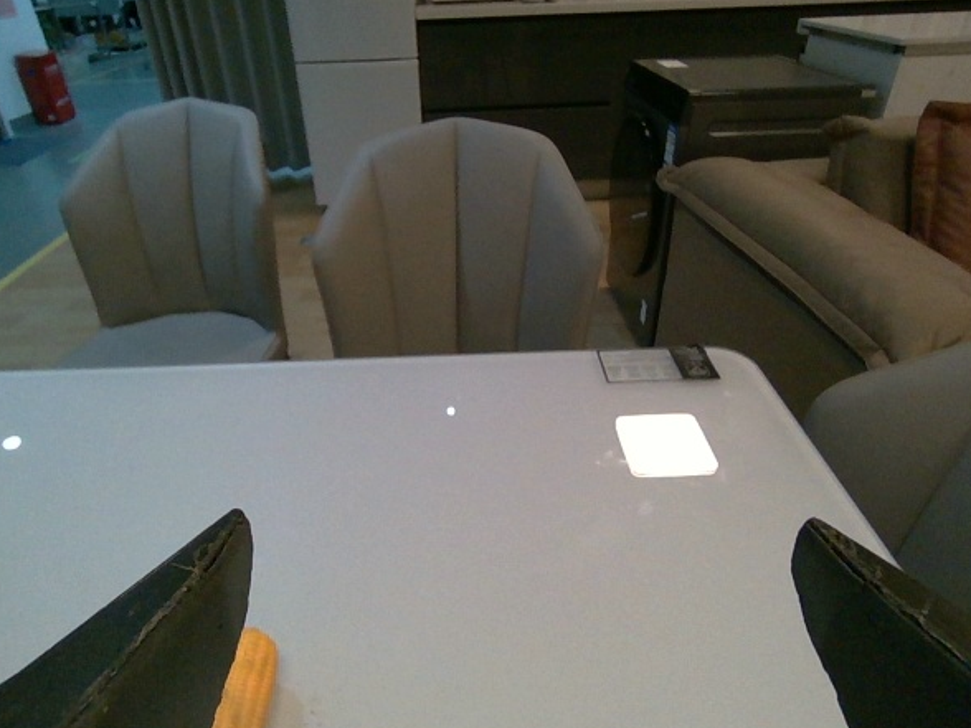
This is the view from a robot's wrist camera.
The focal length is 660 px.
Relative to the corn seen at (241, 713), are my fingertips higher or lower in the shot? In the shot, the fingertips appear higher than the corn seen at (241, 713).
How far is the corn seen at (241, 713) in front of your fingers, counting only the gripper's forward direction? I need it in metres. That'd be 0.168 metres.
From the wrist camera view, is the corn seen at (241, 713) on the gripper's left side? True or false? True.
